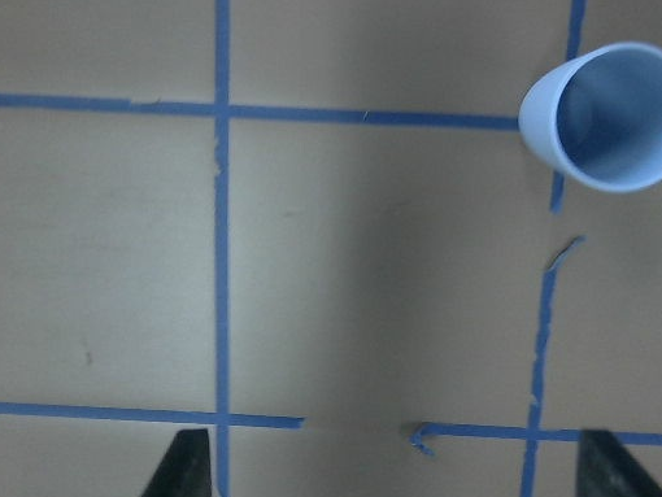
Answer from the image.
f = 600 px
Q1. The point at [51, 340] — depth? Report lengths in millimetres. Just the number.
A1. 473

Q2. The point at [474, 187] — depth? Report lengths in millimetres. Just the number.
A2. 434

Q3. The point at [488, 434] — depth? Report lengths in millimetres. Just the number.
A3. 479

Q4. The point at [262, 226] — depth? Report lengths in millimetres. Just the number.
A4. 446

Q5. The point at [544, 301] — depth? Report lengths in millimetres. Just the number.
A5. 452

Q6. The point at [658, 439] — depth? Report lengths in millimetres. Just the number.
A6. 475

